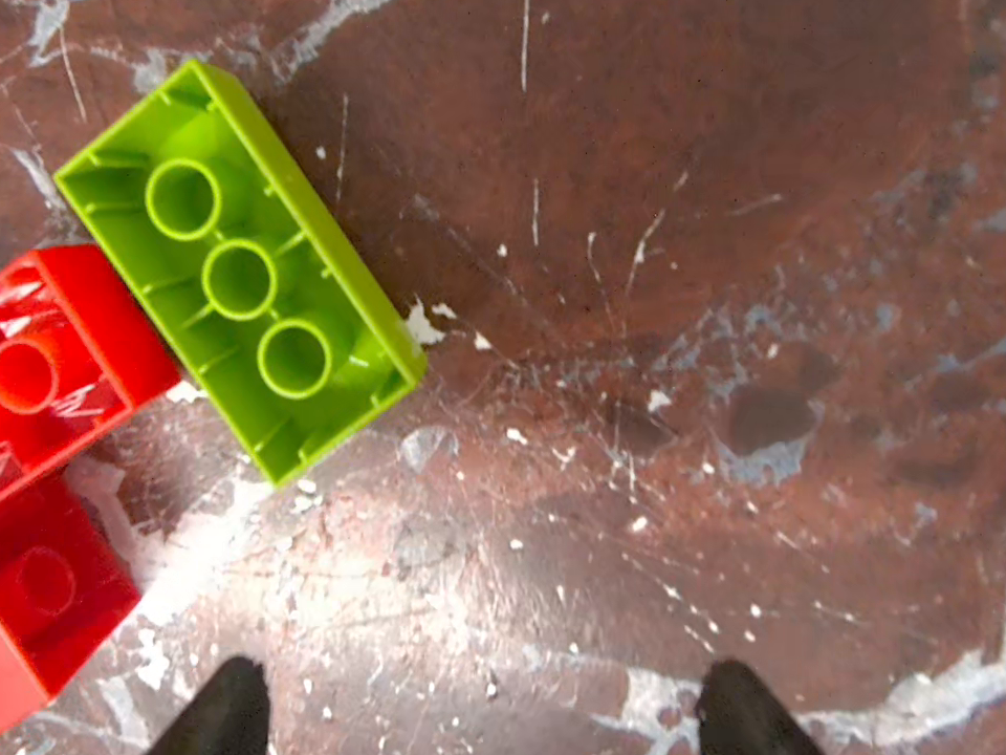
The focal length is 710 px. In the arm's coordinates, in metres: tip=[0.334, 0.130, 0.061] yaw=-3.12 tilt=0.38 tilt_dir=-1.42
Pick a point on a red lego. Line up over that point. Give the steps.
Red lego: pixel (42, 358)
Where the gripper would land: (493, 519)
Offset right in the picture: about -0.084 m
Offset up in the picture: about 0.034 m
Picture right, in the arm's axes = (cos(yaw), sin(yaw)) = (cos(-3.12), sin(-3.12)) = (-1.000, -0.022)
Picture up, in the arm's axes = (-sin(yaw), cos(yaw)) = (0.022, -1.000)
Move = offset right * picture right + offset up * picture up = -0.084 * (-1.000, -0.022) + 0.034 * (0.022, -1.000) = (0.085, -0.032) m
Target = tip + move = (0.334, 0.130) + (0.085, -0.032) = (0.419, 0.098) m
Length of the move = sqrt(0.085^2 + (-0.032)^2) = 0.091 m
Lined up before the move (within 0.02 m)? 0.091 >= 0.02, so no
